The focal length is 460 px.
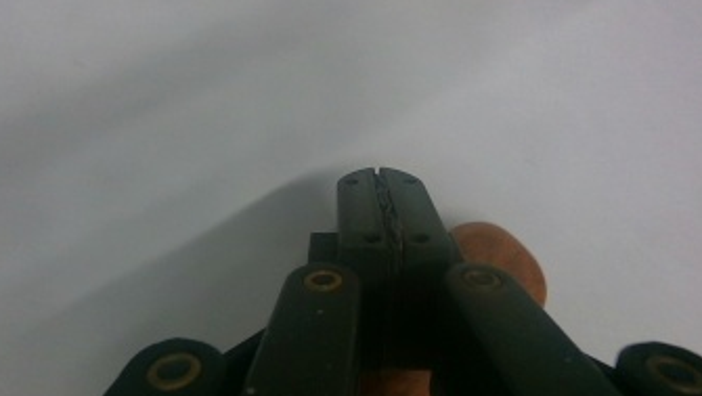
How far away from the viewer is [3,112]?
104 millimetres

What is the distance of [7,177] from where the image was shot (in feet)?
0.332

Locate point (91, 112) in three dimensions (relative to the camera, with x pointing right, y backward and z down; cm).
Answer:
(-6.4, -10.8, -2.1)

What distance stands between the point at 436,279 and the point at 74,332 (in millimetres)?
80

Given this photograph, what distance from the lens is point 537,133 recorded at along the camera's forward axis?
13.4 centimetres

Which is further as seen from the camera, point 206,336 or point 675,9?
point 675,9

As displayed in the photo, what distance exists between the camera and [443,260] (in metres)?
0.074

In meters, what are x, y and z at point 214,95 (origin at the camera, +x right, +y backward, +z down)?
(-0.035, -0.116, -0.027)

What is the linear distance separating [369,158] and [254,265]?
1.60 inches

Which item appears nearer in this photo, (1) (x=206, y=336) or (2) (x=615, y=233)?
(1) (x=206, y=336)

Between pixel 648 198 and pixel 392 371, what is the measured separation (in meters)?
0.105

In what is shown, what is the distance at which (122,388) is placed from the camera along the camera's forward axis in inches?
2.00

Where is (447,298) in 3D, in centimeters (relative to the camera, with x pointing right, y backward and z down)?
(1.4, -6.7, 1.5)

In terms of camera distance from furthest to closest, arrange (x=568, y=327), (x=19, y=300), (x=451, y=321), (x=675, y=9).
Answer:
(x=675, y=9), (x=568, y=327), (x=19, y=300), (x=451, y=321)

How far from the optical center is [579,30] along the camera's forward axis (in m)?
0.146

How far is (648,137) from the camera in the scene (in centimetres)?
14.3

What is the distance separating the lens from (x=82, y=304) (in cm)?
9.9

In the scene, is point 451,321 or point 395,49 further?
point 395,49

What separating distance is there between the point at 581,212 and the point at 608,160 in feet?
0.065

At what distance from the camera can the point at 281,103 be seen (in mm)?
119

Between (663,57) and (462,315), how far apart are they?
0.139 meters

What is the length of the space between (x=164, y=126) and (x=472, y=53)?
0.294 ft

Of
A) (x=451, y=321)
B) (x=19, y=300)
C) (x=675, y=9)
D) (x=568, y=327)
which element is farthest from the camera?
(x=675, y=9)
